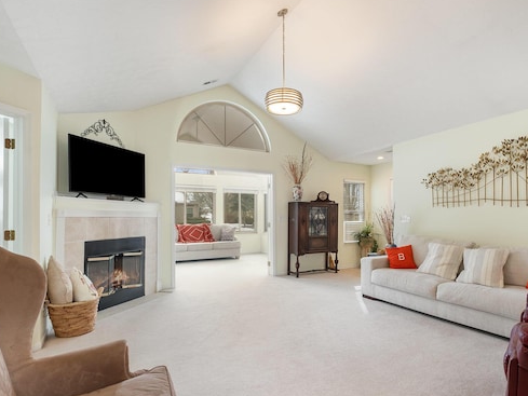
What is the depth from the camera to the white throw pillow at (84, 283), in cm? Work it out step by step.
Edges: (74, 267), (81, 301)
True size across the view ≈ 35.2 cm
Size in pixels = √((81 − 74)² + (301 − 267)²) = 35 px
Focal length ≈ 330 px
Depth = focal length × true size ÷ size in pixels = 330 × 35.2 ÷ 35 = 331.9 cm
